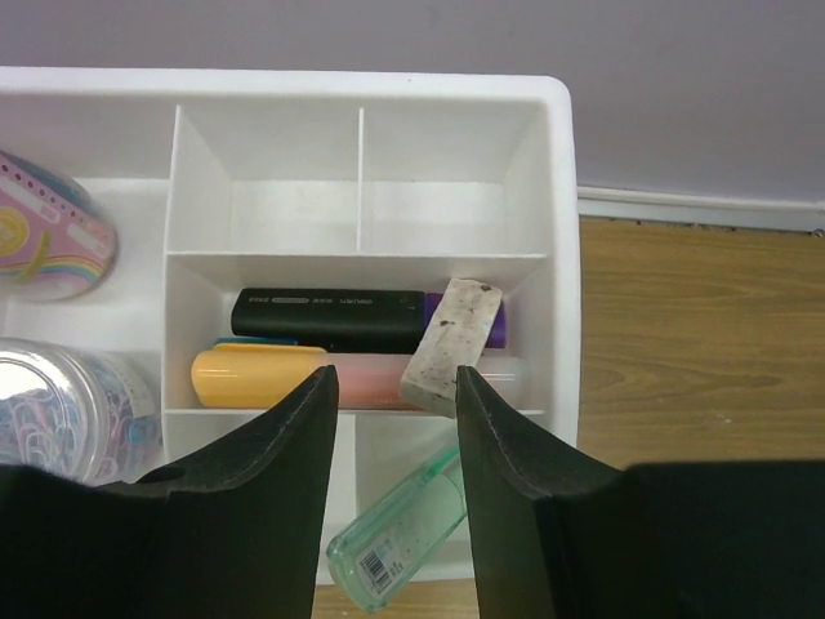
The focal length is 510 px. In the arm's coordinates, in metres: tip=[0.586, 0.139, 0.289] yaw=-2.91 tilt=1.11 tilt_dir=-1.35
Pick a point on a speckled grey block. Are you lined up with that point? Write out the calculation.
Speckled grey block: at (451, 346)
Spot straight below the gripper: (396, 383)
Offset right in the image ~ 0.018 m
Offset up in the image ~ 0.012 m
Image right, in the arm's axes = (cos(yaw), sin(yaw)) = (cos(-2.91), sin(-2.91)) = (-0.973, -0.230)
Image up, in the arm's axes = (-sin(yaw), cos(yaw)) = (0.230, -0.973)
Move = offset right * image right + offset up * image up = 0.018 * (-0.973, -0.230) + 0.012 * (0.230, -0.973) = (-0.015, -0.016) m
New position = tip + move = (0.586, 0.139) + (-0.015, -0.016) = (0.571, 0.123) m
Distance to move = sqrt((-0.015)**2 + (-0.016)**2) = 0.022 m
Lined up (within 0.02 m)? 0.022 >= 0.02, so no
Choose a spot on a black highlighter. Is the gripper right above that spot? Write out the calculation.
Black highlighter: at (329, 316)
Spot straight below the gripper: (396, 383)
Offset right in the image ~ -0.026 m
Offset up in the image ~ 0.028 m
Image right, in the arm's axes = (cos(yaw), sin(yaw)) = (cos(-2.91), sin(-2.91)) = (-0.973, -0.230)
Image up, in the arm's axes = (-sin(yaw), cos(yaw)) = (0.230, -0.973)
Move = offset right * image right + offset up * image up = -0.026 * (-0.973, -0.230) + 0.028 * (0.230, -0.973) = (0.032, -0.021) m
New position = tip + move = (0.586, 0.139) + (0.032, -0.021) = (0.618, 0.118) m
Distance to move = sqrt(0.032**2 + (-0.021)**2) = 0.038 m
Lined up (within 0.02 m)? 0.038 >= 0.02, so no
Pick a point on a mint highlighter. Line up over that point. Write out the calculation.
Mint highlighter: at (401, 529)
Spot straight below the gripper: (396, 383)
Offset right in the image ~ 0.001 m
Offset up in the image ~ -0.047 m
Image right, in the arm's axes = (cos(yaw), sin(yaw)) = (cos(-2.91), sin(-2.91)) = (-0.973, -0.230)
Image up, in the arm's axes = (-sin(yaw), cos(yaw)) = (0.230, -0.973)
Move = offset right * image right + offset up * image up = 0.001 * (-0.973, -0.230) + (-0.047) * (0.230, -0.973) = (-0.012, 0.046) m
New position = tip + move = (0.586, 0.139) + (-0.012, 0.046) = (0.574, 0.185) m
Distance to move = sqrt((-0.012)**2 + 0.046**2) = 0.048 m
Lined up before moving (within 0.02 m)? 0.048 >= 0.02, so no
